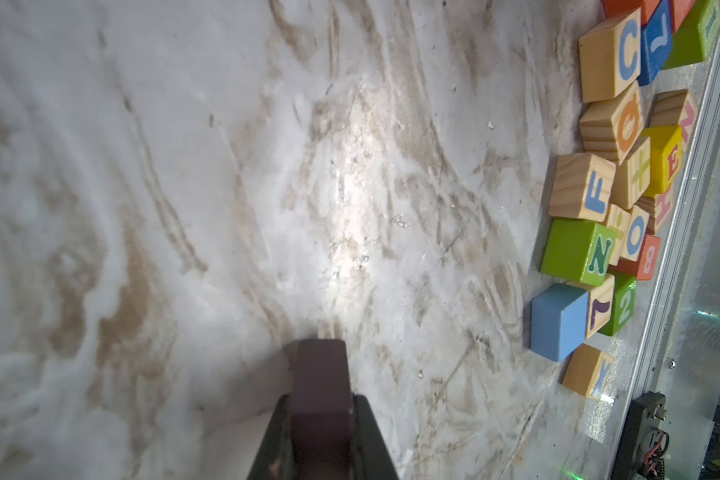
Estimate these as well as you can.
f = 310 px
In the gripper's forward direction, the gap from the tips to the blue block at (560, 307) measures 2.5 in.
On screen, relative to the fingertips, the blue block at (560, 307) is higher.
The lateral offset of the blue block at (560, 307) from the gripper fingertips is 4.7 in to the right.
